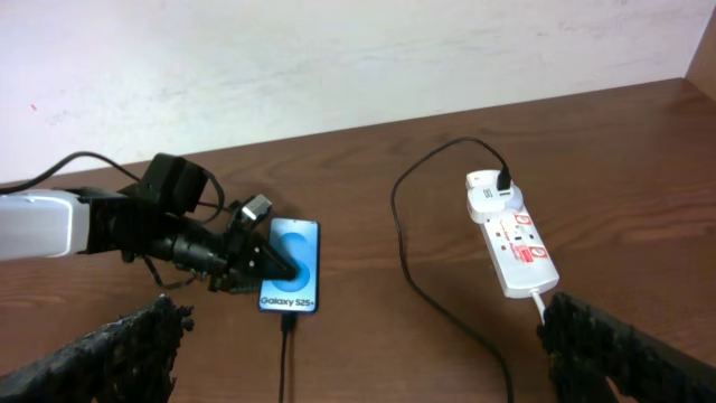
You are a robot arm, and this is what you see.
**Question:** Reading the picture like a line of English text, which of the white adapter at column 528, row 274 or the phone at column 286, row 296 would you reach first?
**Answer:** The phone

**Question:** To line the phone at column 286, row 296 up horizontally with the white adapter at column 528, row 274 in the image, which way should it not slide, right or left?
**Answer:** Left

